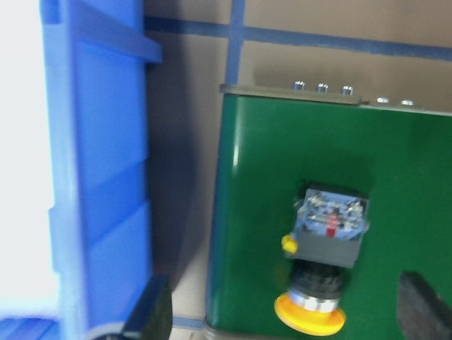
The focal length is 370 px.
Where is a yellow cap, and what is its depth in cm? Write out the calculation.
Location: (306, 321)
Edge pixels: (275, 307), (341, 326)
Apparent span = sqrt((341 - 275)^2 + (326 - 307)^2) = 69 px
True span: about 4.3 cm
Depth = focal length * true span / apparent span = 370 * 4.3 / 69 = 23.1 cm
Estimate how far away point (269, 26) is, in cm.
27.8
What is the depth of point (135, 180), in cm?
26.3
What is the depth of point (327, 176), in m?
0.23
